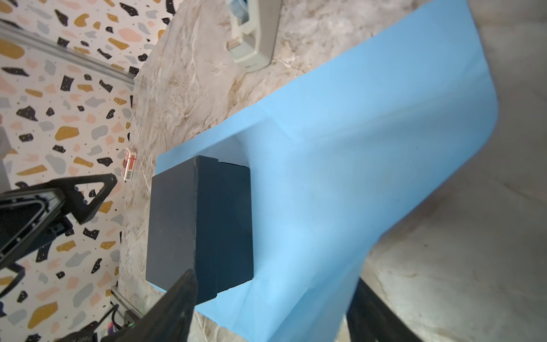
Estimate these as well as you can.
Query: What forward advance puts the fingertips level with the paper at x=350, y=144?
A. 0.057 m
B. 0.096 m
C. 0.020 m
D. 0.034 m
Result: B
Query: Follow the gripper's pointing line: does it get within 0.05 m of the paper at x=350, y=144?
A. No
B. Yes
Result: A
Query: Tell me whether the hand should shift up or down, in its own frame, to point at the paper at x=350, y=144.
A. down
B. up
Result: B
